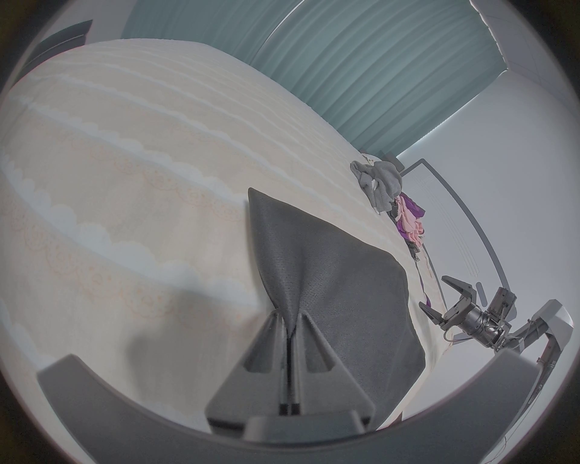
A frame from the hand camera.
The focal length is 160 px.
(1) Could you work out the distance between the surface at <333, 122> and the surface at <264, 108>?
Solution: 136.7 cm
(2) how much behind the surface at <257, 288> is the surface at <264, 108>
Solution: 19.1 cm.
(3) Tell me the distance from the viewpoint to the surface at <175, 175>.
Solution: 10.0 cm or so.
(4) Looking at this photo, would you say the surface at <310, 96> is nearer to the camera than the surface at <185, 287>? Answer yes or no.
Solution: no
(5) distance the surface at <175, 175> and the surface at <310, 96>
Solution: Close to 157.0 cm.
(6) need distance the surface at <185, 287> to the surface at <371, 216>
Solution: About 39.4 cm, straight-line.
